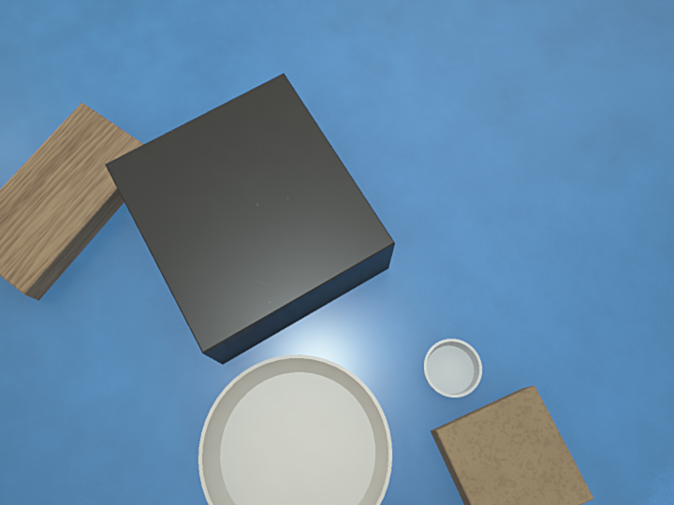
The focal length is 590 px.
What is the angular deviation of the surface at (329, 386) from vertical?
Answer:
90 deg.
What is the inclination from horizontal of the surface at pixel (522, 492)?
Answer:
0 deg.
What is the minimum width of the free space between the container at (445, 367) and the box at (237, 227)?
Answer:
0.061 metres.
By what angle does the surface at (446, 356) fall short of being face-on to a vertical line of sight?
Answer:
0 deg.
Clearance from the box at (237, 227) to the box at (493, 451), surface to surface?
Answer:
0.105 metres.
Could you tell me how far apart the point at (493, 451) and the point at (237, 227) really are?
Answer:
0.203 metres.
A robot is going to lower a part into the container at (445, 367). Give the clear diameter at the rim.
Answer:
0.034 metres.
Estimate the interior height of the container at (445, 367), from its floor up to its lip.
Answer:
0.011 metres.
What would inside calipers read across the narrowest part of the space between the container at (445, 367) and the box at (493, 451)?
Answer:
0.011 metres.
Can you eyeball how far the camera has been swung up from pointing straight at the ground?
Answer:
17 deg.
